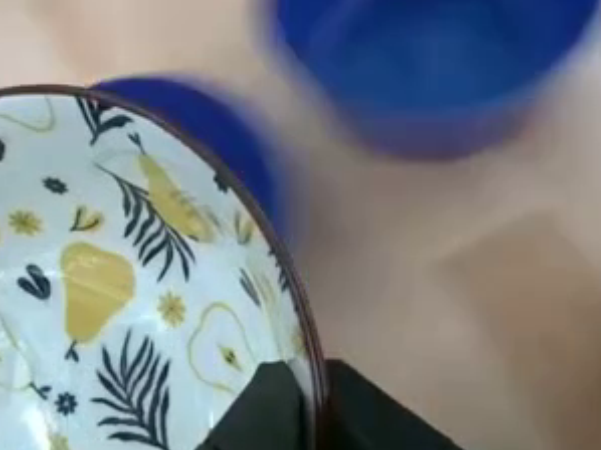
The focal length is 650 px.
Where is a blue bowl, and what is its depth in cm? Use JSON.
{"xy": [435, 5], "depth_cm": 27.9}
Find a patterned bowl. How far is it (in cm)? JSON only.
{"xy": [47, 304], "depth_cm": 14.7}
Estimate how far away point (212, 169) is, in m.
0.105
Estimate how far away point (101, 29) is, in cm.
33.0
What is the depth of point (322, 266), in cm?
25.1
